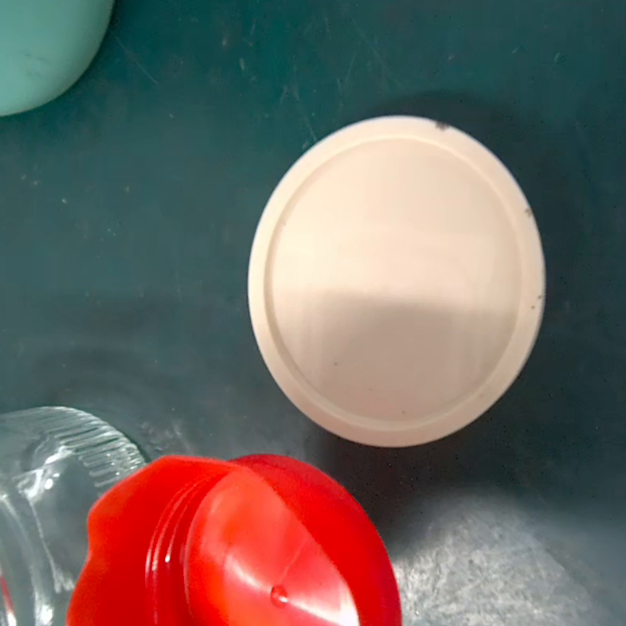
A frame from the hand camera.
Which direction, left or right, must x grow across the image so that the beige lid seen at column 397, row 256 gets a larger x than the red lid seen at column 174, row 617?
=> right
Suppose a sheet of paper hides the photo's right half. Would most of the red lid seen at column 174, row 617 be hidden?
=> no
